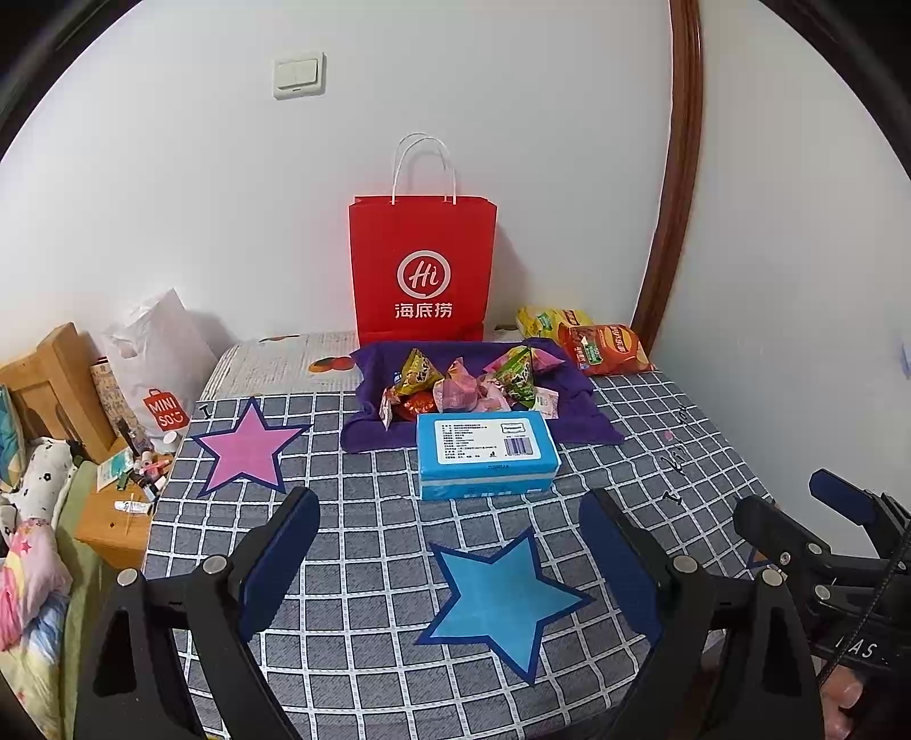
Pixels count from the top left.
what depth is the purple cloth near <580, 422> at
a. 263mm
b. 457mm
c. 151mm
b

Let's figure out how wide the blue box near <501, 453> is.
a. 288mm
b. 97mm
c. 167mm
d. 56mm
b

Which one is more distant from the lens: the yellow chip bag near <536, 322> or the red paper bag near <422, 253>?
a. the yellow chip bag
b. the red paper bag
a

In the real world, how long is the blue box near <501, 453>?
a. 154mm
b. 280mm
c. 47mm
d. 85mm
a

